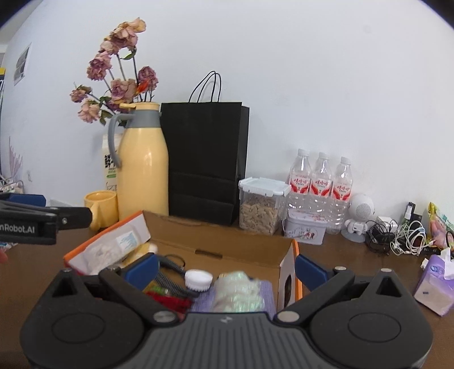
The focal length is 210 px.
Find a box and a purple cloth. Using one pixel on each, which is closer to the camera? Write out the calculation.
Box: pixel (262, 196), depth ≈ 50.7 cm
Purple cloth: pixel (202, 304), depth ≈ 25.2 cm
Depths: 25.2 < 50.7
Answer: purple cloth
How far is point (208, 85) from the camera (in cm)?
58.8
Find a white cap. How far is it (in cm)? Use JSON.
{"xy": [197, 280], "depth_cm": 28.3}
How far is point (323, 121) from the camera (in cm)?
53.1
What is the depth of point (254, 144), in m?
0.610
